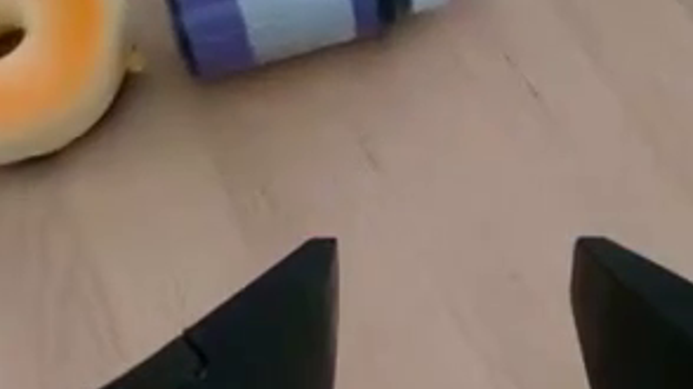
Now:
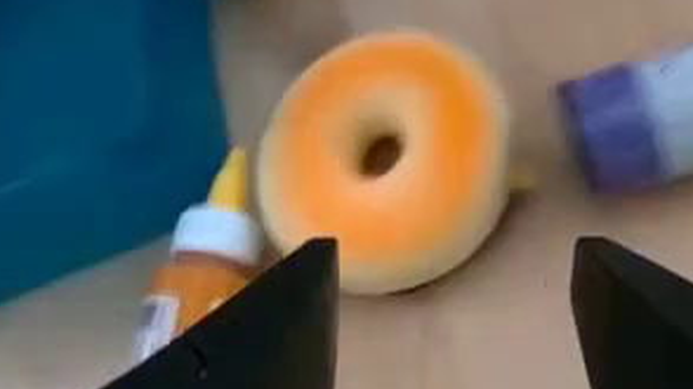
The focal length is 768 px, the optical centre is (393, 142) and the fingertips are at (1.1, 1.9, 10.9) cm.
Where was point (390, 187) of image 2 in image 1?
[11, 71]
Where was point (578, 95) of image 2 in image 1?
out of view
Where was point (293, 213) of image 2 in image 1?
out of view
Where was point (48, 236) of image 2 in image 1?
out of view
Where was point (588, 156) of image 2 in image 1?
[188, 44]
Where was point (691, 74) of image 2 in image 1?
out of view
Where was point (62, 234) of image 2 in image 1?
out of view
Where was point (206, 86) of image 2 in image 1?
out of view
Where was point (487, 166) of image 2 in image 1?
[102, 49]
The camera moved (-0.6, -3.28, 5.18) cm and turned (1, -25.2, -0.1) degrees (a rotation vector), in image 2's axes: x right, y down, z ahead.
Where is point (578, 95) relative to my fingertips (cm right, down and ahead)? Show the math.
Same point in image 1: out of view, so can't triangulate
Depth ≈ 21.4 cm
Right of the camera = (x − centre x) × depth ÷ focal length = (578 − 393) × 21.4 ÷ 768 = 5.2 cm
Down from the camera = (y − centre y) × depth ÷ focal length = (95 − 142) × 21.4 ÷ 768 = -1.3 cm
From the fingertips = (right, down, depth) − fingertips = (5.2, -1.3, 21.4) − (1.1, 1.9, 10.9) = (4.1, -3.2, 10.5) cm
Between the fingers? no
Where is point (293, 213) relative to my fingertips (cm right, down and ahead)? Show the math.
Same point in image 1: out of view, so can't triangulate
Depth ≈ 22.8 cm
Right of the camera = (x − centre x) × depth ÷ focal length = (293 − 393) × 22.8 ÷ 768 = -3.0 cm
Down from the camera = (y − centre y) × depth ÷ focal length = (213 − 142) × 22.8 ÷ 768 = 2.1 cm
From the fingertips = (right, down, depth) − fingertips = (-3.0, 2.1, 22.8) − (1.1, 1.9, 10.9) = (-4.1, 0.2, 11.9) cm
Between the fingers? no
